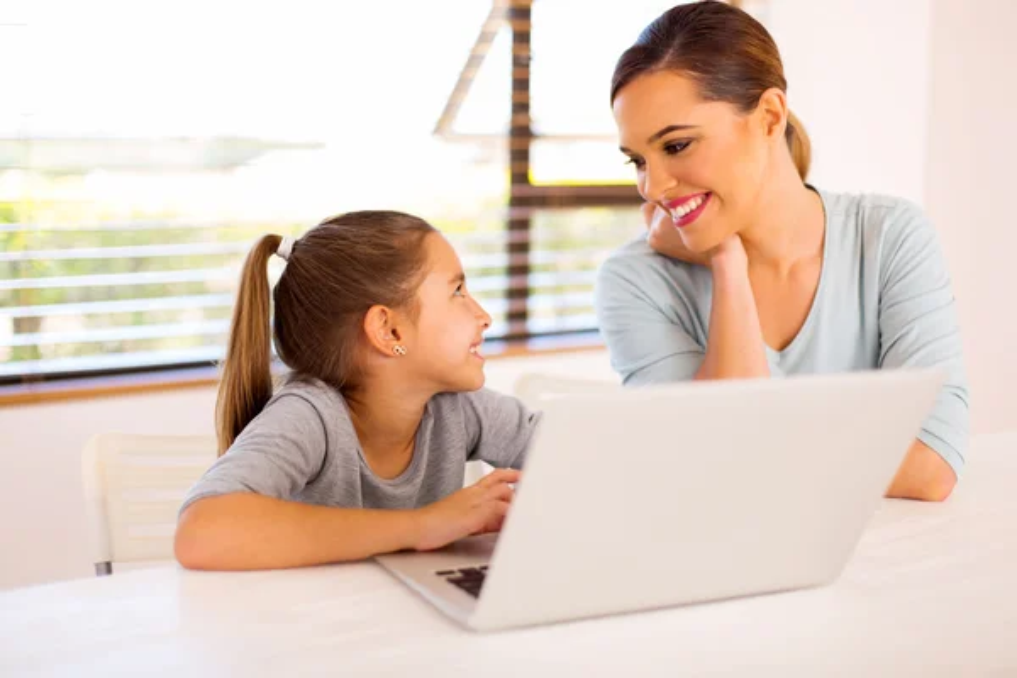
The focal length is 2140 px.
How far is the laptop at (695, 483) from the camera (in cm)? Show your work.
Opposite edges: (379, 558), (888, 487)
Physical span: about 33.3 cm
Span in pixels = sqrt((888 - 379)^2 + (558 - 487)^2) = 514 px
Distance from the camera = focal length * physical span / span in pixels = 2140 * 33.3 / 514 = 138.6 cm
